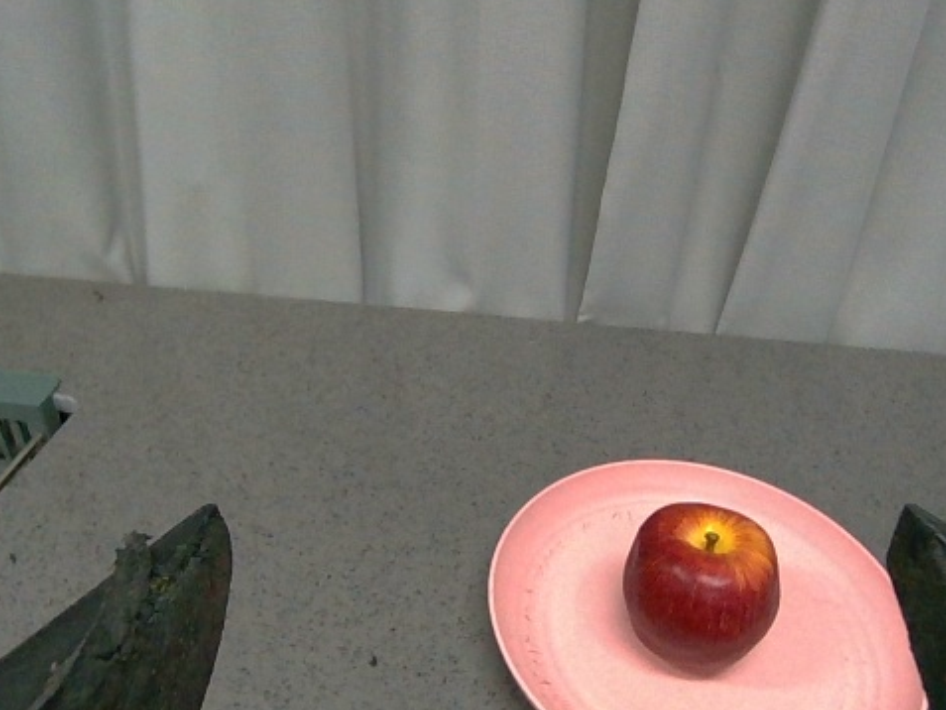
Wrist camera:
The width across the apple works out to 7.3 centimeters.
